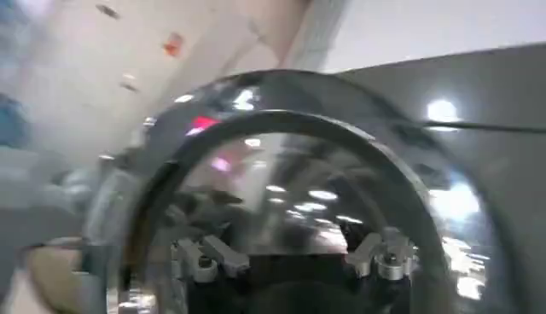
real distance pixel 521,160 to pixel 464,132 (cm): 9
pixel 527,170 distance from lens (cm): 37
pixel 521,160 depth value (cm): 38
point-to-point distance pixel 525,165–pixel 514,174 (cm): 2
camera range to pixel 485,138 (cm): 42
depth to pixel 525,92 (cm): 41
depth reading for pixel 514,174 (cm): 38
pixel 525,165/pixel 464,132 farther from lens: pixel 464,132
